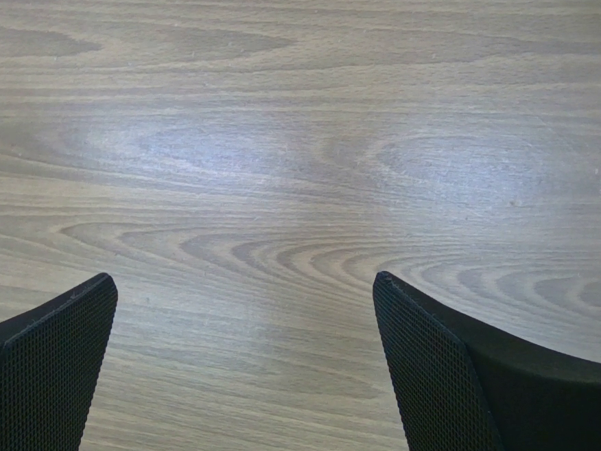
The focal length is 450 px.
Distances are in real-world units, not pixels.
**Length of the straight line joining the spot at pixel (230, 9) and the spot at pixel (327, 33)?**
They're about 6.6 centimeters apart.

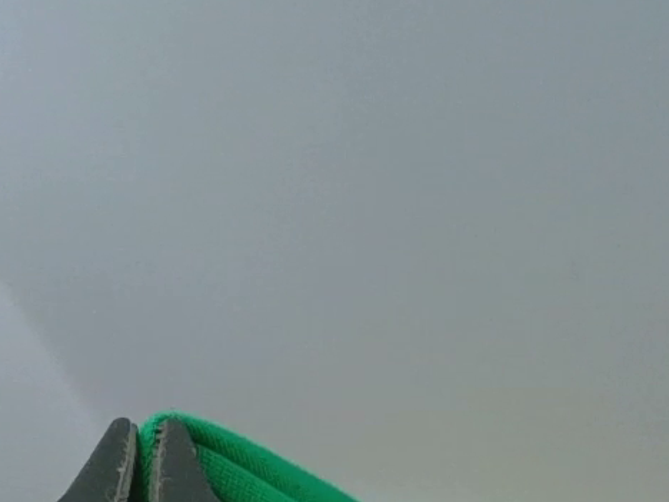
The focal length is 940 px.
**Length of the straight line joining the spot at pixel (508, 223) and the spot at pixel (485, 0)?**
They're about 15.4 centimeters apart.

